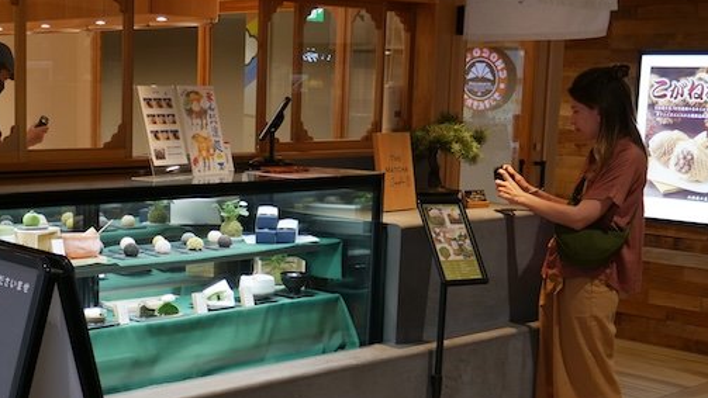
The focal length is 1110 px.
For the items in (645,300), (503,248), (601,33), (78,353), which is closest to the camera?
(78,353)

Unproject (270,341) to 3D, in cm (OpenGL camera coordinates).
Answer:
(-31, -54, -417)

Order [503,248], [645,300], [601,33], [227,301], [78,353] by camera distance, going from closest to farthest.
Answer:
[78,353] < [227,301] < [503,248] < [601,33] < [645,300]

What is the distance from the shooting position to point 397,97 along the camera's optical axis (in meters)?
6.05

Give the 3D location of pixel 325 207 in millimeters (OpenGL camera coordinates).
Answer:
(-112, -34, -4354)

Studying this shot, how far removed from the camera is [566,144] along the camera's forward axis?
29.5 feet

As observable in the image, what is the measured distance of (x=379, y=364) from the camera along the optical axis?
4.27m

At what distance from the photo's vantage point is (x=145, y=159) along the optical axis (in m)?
4.75

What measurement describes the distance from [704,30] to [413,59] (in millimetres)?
3088

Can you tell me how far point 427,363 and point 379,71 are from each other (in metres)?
1.92

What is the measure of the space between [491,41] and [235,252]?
2.77m

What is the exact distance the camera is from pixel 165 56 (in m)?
5.79

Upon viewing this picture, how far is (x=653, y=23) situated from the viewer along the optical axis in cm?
851

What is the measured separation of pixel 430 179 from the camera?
5.49 m

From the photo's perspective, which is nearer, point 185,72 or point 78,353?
point 78,353

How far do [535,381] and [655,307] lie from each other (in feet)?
12.4

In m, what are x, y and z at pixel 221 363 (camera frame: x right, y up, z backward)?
(-0.48, -0.60, -3.98)

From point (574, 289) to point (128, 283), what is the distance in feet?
6.50

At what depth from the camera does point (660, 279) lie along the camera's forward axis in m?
8.50

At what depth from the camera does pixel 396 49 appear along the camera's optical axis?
6026 millimetres

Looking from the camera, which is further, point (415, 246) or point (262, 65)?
point (262, 65)

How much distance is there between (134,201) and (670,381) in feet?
16.3

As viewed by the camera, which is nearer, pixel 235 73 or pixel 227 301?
pixel 227 301
